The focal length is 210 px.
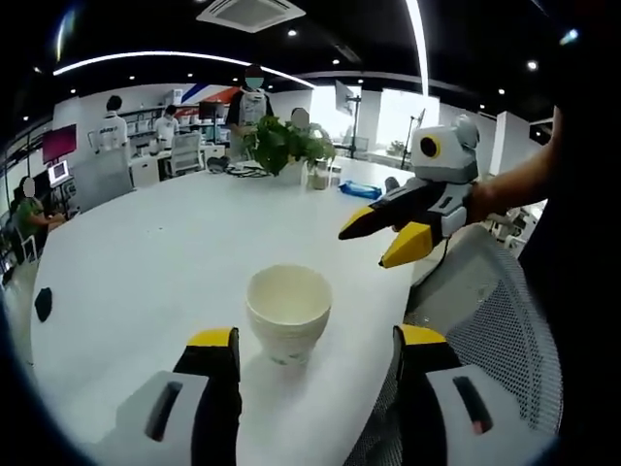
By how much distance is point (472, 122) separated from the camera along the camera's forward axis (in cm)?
15.5

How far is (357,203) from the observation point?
2.468ft

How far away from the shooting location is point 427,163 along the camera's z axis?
202 millimetres

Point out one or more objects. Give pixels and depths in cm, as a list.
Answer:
- big white round table (147, 262): 32.6 cm
- leafy green potted plant (282, 145): 72.3 cm

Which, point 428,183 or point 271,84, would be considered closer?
point 428,183

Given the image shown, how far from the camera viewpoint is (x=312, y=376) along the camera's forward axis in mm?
200

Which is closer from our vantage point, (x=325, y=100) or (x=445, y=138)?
(x=445, y=138)

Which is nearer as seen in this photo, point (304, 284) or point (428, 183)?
point (304, 284)

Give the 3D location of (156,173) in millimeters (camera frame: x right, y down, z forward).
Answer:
(-2161, -807, 2099)

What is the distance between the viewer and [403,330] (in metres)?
0.094

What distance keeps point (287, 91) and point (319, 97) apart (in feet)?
4.221

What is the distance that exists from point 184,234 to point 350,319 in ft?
1.417

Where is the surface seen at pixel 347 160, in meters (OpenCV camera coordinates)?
(0.304, -0.668, 1.816)

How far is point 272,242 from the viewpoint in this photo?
45.6cm

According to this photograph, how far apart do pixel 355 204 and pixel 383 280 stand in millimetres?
411

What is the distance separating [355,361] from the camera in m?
0.221

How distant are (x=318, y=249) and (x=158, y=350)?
0.369 m

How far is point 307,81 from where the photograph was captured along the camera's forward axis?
506.0cm
